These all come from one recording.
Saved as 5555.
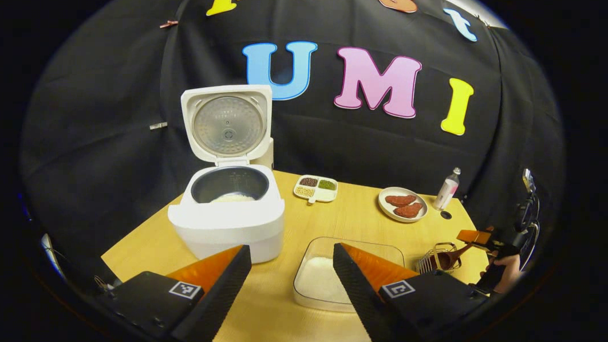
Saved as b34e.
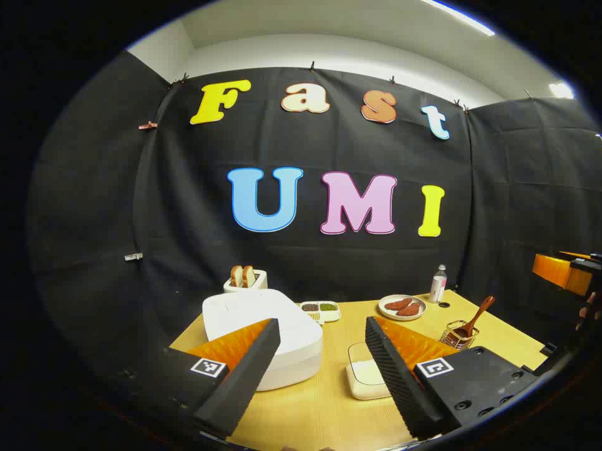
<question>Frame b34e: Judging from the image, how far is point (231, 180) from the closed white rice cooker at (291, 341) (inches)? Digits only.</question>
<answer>30.9</answer>
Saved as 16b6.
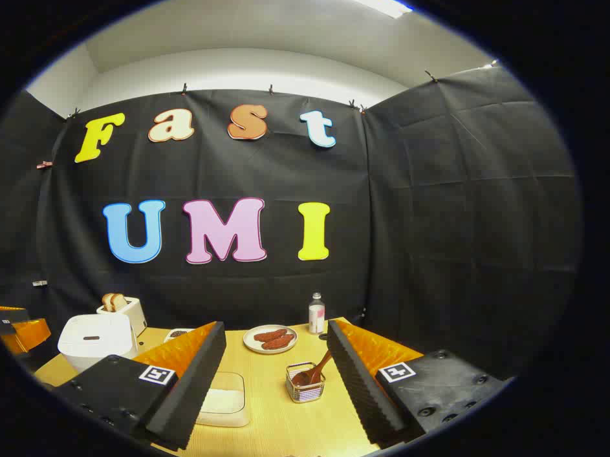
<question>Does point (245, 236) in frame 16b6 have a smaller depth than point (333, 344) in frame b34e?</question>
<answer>no</answer>
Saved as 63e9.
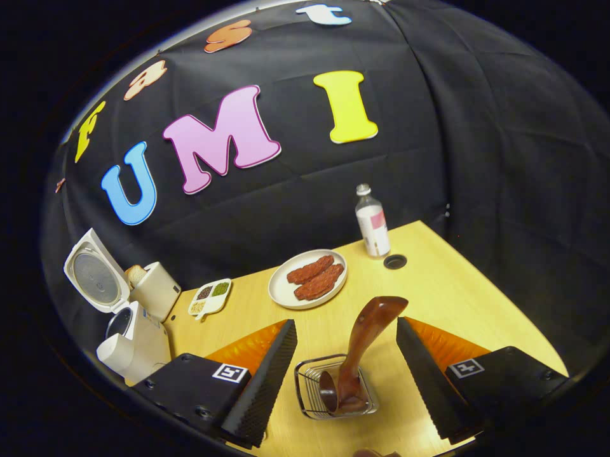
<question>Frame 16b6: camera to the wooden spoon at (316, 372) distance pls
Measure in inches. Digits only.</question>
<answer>14.0</answer>
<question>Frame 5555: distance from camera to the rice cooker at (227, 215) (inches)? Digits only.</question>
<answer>11.4</answer>
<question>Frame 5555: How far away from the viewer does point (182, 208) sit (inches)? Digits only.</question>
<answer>11.2</answer>
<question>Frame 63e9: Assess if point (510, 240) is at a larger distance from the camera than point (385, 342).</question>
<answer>yes</answer>
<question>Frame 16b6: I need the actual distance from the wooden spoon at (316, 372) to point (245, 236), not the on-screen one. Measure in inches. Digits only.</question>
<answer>26.9</answer>
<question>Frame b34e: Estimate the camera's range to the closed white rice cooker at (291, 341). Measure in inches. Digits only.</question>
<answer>12.4</answer>
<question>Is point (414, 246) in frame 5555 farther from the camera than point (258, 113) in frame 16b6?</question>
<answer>no</answer>
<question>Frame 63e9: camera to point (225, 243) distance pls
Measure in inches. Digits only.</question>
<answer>26.7</answer>
